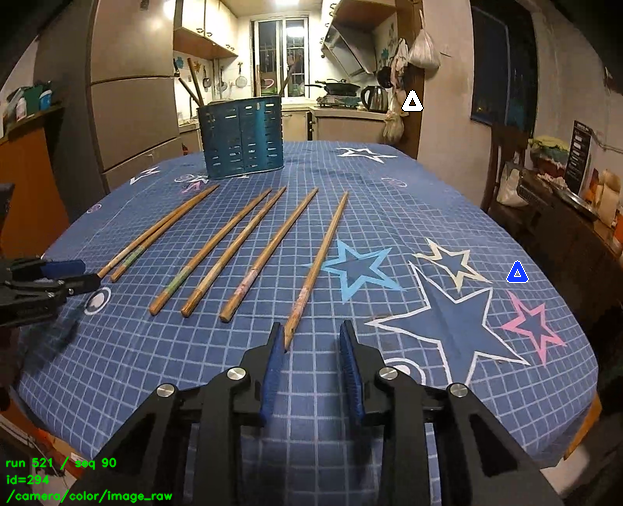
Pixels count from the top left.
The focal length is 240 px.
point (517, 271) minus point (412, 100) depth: -33.7 inches.
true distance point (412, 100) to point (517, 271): 52.3 inches.
